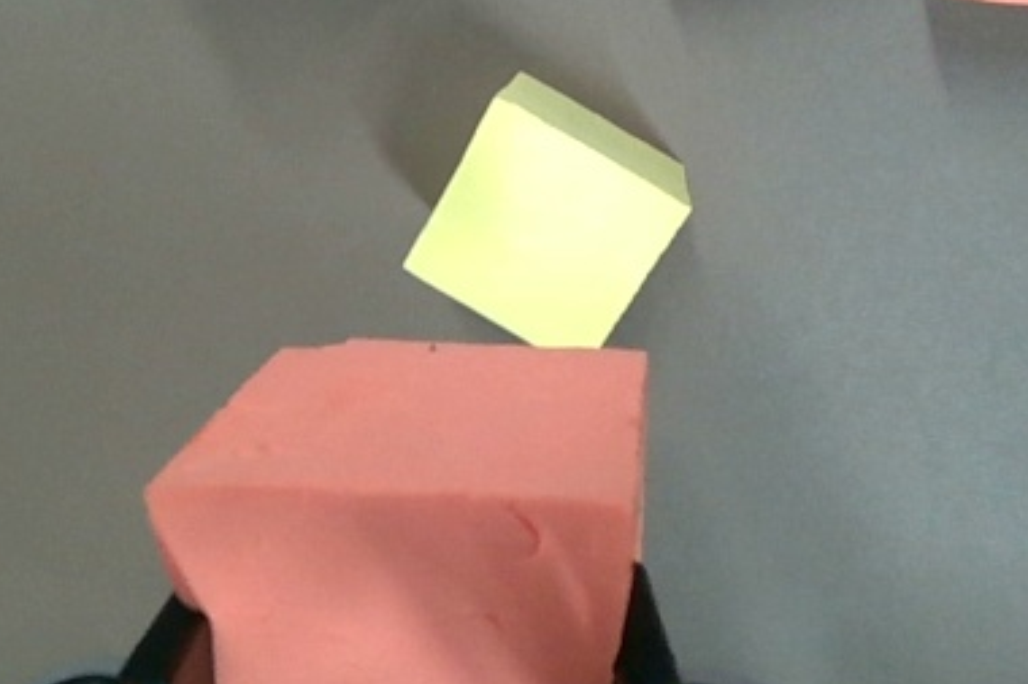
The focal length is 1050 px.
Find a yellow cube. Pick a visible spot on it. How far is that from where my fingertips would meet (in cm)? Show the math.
Where the fingertips would meet: pixel (418, 646), depth ≈ 16.4 cm
Yellow cube: pixel (545, 236), depth ≈ 30.3 cm
Forward = object depth - fingertip depth = 30.3 - 16.4 = 13.9 cm
Right of the fingertips ≈ 2.8 cm
Down from the fingertips ≈ -6.6 cm
Straight-line distance = √(forward² + right² + down²) = √(13.9² + 2.8² + (-6.6)²) = 15.6 cm
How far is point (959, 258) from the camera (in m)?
0.348
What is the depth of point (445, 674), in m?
0.127
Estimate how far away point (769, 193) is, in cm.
35.0
